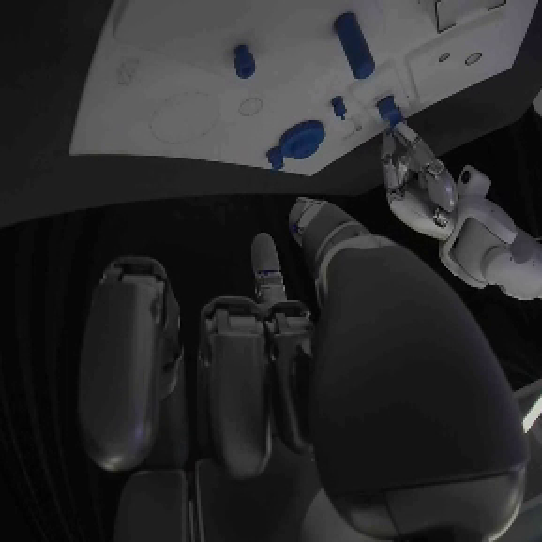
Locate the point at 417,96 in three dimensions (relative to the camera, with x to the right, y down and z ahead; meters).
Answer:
(0.193, -0.200, 0.277)

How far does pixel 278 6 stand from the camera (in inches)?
4.74

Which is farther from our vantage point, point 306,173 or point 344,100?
point 306,173

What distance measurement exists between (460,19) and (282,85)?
18.5cm

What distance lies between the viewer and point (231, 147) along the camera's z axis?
291mm

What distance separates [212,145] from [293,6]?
169 mm

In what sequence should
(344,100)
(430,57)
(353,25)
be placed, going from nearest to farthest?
(353,25)
(430,57)
(344,100)

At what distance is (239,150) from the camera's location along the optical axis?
305mm

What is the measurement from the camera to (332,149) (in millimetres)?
399

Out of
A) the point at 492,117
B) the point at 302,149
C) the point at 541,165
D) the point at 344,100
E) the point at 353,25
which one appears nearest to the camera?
the point at 353,25

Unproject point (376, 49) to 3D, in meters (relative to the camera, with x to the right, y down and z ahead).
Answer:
(0.091, -0.172, 0.190)

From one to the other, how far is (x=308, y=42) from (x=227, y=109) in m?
0.10

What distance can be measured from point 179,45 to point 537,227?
5.095 ft

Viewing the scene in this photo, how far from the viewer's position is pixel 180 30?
11.7cm

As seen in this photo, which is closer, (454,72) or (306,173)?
(454,72)

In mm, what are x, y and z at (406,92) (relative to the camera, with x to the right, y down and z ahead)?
(165, -189, 262)

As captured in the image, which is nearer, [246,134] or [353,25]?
[353,25]

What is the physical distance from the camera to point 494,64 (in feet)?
0.67

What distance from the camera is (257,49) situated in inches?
5.93

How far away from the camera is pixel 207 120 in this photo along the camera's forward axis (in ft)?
0.75

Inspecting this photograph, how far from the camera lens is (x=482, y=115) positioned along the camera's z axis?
38.8 cm

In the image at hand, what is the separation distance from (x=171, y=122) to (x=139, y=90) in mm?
50

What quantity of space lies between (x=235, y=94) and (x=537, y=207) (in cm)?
150.7
